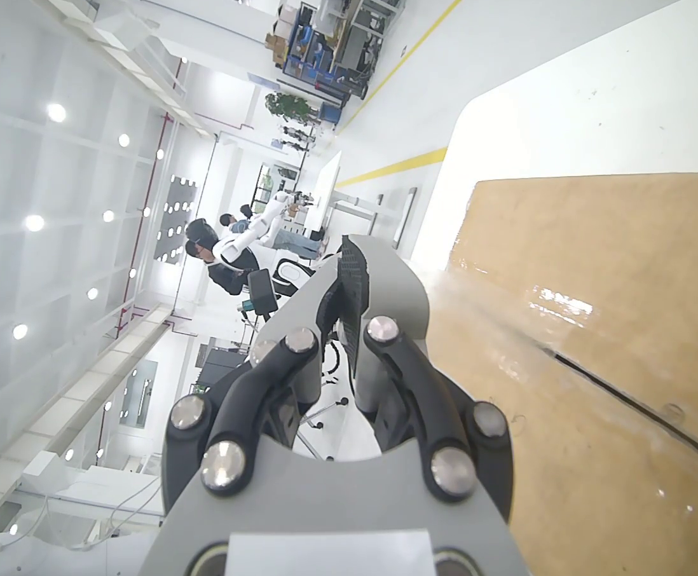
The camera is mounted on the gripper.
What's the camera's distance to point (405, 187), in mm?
2259 millimetres
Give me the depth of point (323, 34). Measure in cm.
419.0 centimetres
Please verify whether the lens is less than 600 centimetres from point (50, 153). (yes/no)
yes
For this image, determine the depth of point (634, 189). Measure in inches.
6.3 inches
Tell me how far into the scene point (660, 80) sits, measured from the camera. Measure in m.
0.282 metres
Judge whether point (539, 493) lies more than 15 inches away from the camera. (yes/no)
no
